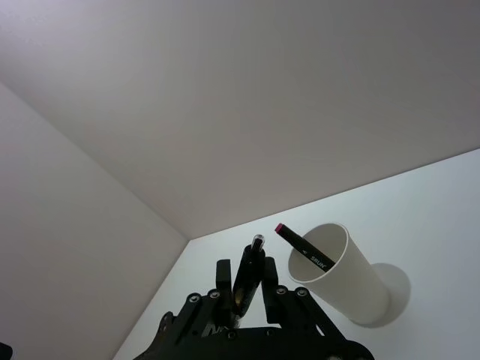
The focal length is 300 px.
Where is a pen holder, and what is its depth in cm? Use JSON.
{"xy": [350, 286], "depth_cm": 32.5}
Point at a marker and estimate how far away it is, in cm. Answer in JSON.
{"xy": [322, 262], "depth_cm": 37.0}
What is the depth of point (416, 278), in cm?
36.6
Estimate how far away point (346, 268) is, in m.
0.318
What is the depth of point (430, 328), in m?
0.317
